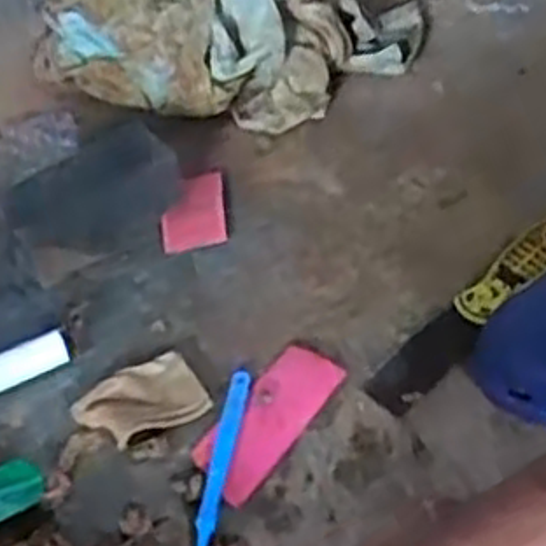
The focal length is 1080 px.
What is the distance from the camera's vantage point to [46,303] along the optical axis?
0.734 metres

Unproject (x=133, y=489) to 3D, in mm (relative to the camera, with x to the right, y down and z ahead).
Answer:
(-81, 126, 637)

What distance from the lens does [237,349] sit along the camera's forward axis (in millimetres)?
698

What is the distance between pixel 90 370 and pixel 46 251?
9.3cm

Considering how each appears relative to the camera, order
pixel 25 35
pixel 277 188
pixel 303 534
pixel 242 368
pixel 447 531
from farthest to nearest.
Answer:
pixel 25 35
pixel 277 188
pixel 242 368
pixel 303 534
pixel 447 531

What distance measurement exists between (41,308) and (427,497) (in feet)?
0.935

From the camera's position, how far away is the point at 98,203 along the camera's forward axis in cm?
72.9

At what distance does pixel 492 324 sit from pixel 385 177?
0.167 meters

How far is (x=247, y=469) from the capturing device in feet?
2.099

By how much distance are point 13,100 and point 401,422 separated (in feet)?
1.393

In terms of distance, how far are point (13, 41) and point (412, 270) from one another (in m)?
0.421

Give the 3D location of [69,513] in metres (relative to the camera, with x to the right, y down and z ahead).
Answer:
(-0.116, 0.138, 0.628)

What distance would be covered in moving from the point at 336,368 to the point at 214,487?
0.357 ft

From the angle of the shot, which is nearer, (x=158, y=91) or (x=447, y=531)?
(x=447, y=531)

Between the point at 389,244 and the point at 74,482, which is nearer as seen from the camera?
the point at 74,482

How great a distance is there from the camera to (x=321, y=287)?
2.405 ft

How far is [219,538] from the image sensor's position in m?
0.615

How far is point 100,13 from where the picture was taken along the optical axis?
848 mm

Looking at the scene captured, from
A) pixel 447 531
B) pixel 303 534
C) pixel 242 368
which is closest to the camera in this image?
pixel 447 531

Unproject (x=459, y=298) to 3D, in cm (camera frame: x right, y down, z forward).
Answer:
(12.2, 1.7, 70.1)

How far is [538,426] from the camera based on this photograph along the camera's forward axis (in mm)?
647

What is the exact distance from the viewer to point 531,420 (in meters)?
0.630
